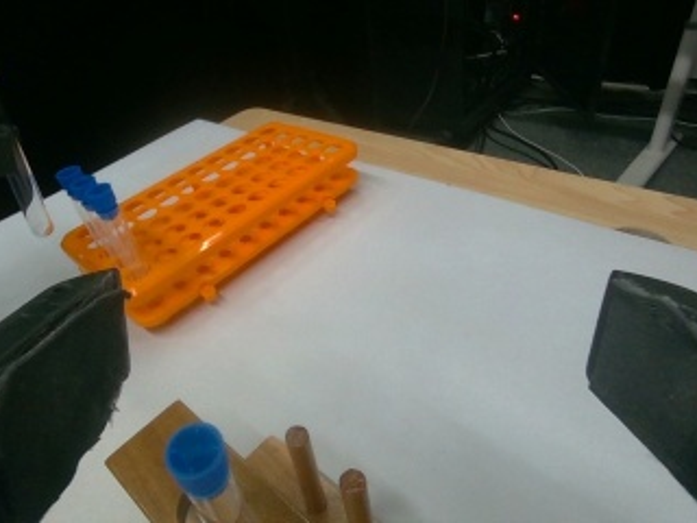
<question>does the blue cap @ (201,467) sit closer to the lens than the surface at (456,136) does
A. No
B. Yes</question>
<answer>B. Yes</answer>
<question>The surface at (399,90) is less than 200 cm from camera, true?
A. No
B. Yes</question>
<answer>B. Yes</answer>
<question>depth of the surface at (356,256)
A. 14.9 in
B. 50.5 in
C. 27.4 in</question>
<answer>A. 14.9 in</answer>
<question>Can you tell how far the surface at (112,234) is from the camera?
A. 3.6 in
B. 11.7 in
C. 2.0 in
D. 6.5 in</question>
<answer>B. 11.7 in</answer>
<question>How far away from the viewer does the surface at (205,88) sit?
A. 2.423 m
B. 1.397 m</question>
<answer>B. 1.397 m</answer>
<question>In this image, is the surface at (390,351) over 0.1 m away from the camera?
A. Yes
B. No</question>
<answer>A. Yes</answer>
